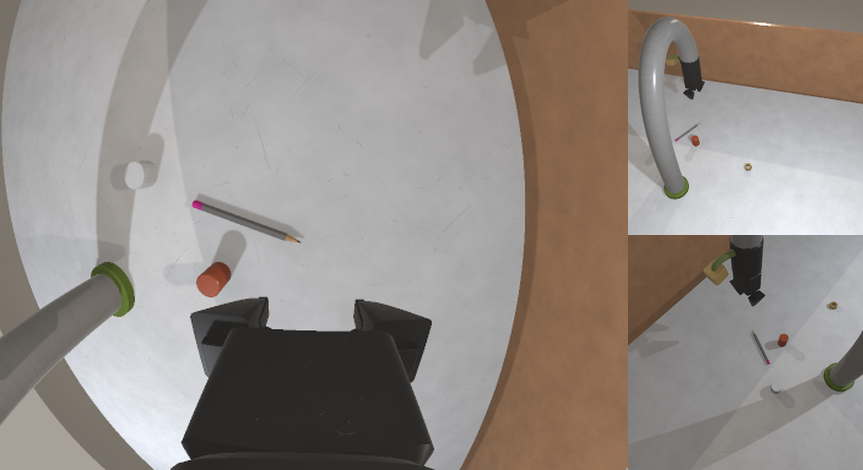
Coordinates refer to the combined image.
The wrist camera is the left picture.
Work out how far left or right the cap is from the claw. Measure in cm.
20.4cm to the left.
What's the remaining forward stroke to the cap? Measure in cm.
Approx. 14.1cm.
To grab the pencil, do I steer left or right?
Left.
Horizontal alignment with the cylinder requires moving which way, left or right?
Left.
Up or down in my own frame, to aim at the cap?
Up.
The pencil — how far ahead of the fingertips along the approach axis? Measure in cm.
Approx. 15.4cm.
how far do I still have to push forward to be even with the cylinder
Measure in cm.
Approx. 12.2cm.
